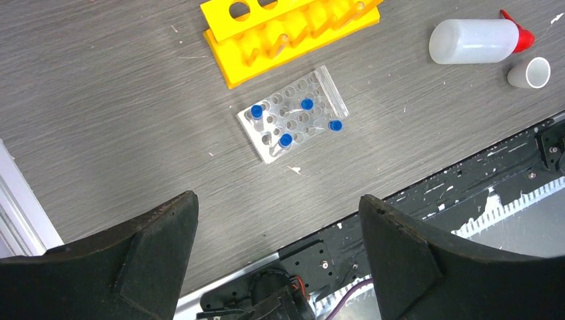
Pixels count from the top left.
How far into the scene is the yellow plastic tube rack at x=260, y=40, counting from the camera?
15in.

Guess how far the squeeze bottle at x=468, y=40 is from the lens.
15in.

From the camera, how far is the tiny white cup at x=528, y=75?
17in.

Tell me if the squeeze bottle at x=468, y=40 would slide into a 1in opening without touching the sides. (yes/no)
No.

Report the longest visible dimension of the squeeze bottle at x=468, y=40.
6in.

